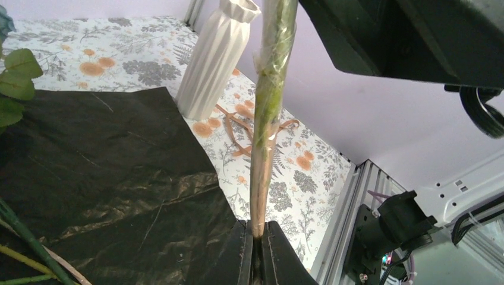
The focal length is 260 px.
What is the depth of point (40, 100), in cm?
39.3
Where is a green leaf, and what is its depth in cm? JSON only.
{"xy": [21, 65], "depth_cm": 31.6}
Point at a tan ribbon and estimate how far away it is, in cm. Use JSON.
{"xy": [243, 151], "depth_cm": 54.1}
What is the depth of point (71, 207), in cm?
31.5
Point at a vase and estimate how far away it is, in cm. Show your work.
Pixel: (223, 40)
Opposite edges: (194, 47), (235, 66)
Size in the image = √((235 − 194)² + (66 − 47)²) = 45 px
True size ≈ 7.6 cm
Distance from the camera = focal length × true size / size in the image = 260 × 7.6 / 45 = 43.9 cm
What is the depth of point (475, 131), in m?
0.625
